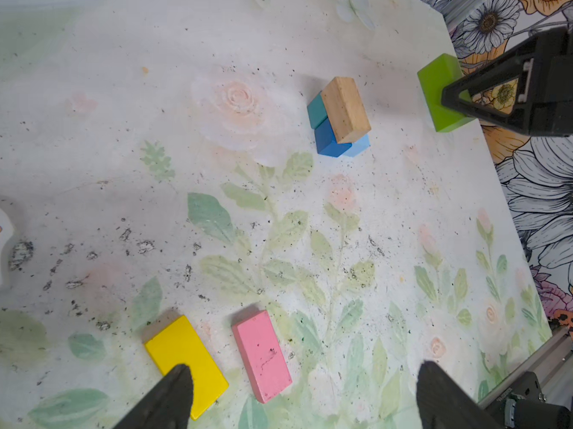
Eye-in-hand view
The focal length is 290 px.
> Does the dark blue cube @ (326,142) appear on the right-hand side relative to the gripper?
yep
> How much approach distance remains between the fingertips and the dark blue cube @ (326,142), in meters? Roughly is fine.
around 0.27 m
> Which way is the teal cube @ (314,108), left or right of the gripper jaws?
right
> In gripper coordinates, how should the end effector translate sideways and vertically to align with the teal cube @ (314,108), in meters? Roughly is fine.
right by 0.01 m, up by 0.04 m
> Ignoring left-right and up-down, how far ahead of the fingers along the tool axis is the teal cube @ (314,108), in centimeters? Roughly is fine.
around 30 cm
